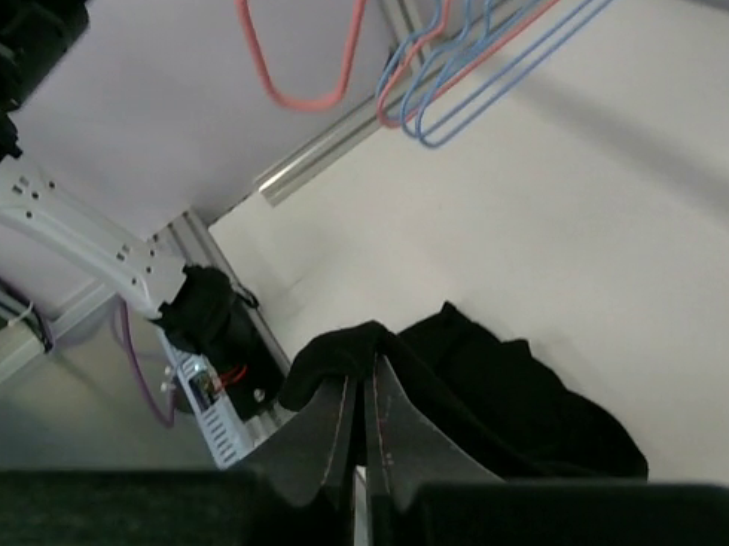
**The spot at pixel (x=662, y=394) closer than 100 cm to the lens?
a) No
b) Yes**
b) Yes

**Between the spot at pixel (x=383, y=436) and the spot at pixel (x=649, y=464), which is at greater depth?
a) the spot at pixel (x=649, y=464)
b) the spot at pixel (x=383, y=436)**
a) the spot at pixel (x=649, y=464)

**Which is closest to the camera between the spot at pixel (x=217, y=271) and the spot at pixel (x=561, y=91)?
a) the spot at pixel (x=217, y=271)
b) the spot at pixel (x=561, y=91)**
a) the spot at pixel (x=217, y=271)

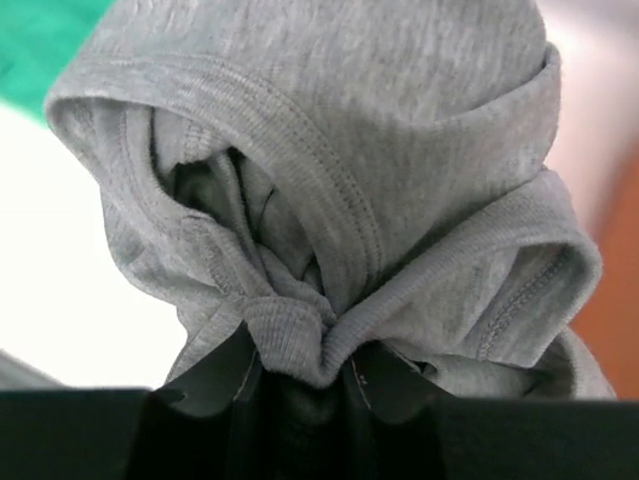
**The spot at pixel (x=436, y=336) closer than 20 cm to the lens?
a) No
b) Yes**
b) Yes

**Between the spot at pixel (x=63, y=366) and the spot at pixel (x=633, y=335), which is at greater depth?
a) the spot at pixel (x=63, y=366)
b) the spot at pixel (x=633, y=335)**
a) the spot at pixel (x=63, y=366)

**Which is closest to the camera between the spot at pixel (x=99, y=0) and the spot at pixel (x=69, y=129)?
a) the spot at pixel (x=99, y=0)
b) the spot at pixel (x=69, y=129)**
b) the spot at pixel (x=69, y=129)

